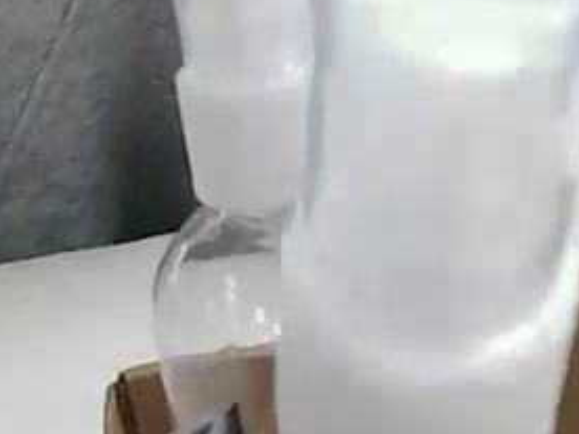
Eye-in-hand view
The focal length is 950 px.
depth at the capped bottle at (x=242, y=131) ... 15.5 cm
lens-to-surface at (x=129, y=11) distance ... 34.1 cm
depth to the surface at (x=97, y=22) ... 34.1 cm
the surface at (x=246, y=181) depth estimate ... 16.0 cm
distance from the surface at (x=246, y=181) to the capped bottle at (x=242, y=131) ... 1.0 cm
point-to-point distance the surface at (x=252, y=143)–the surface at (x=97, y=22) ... 20.4 cm
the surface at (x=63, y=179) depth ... 37.0 cm
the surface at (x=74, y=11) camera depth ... 33.9 cm
